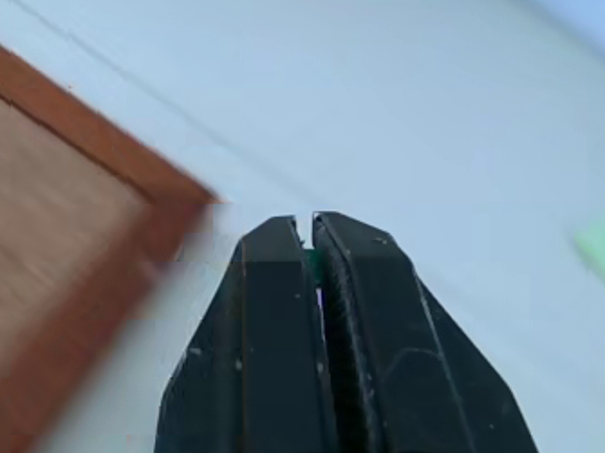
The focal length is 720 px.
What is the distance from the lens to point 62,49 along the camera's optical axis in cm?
25.5

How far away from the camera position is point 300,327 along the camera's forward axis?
0.069m

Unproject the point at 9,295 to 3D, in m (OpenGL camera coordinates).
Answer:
(-0.068, -0.016, -0.162)

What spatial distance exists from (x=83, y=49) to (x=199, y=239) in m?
0.097

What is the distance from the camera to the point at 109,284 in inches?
7.02

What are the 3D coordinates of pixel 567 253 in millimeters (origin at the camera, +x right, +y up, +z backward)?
(126, -12, -352)

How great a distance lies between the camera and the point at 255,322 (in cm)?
6.9

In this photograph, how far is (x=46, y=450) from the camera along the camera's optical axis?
152 millimetres

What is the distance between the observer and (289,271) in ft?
0.249

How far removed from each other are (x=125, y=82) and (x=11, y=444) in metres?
0.158

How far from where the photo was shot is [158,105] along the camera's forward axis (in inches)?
10.34

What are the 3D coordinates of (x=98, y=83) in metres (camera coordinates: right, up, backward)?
(-0.075, 0.052, -0.252)

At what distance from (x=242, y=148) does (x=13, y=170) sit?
3.99 inches

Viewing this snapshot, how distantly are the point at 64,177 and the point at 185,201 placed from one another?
0.121ft

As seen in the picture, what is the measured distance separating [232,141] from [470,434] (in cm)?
21.9

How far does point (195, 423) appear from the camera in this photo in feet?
0.204

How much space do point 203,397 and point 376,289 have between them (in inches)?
0.83

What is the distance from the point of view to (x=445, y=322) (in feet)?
0.240
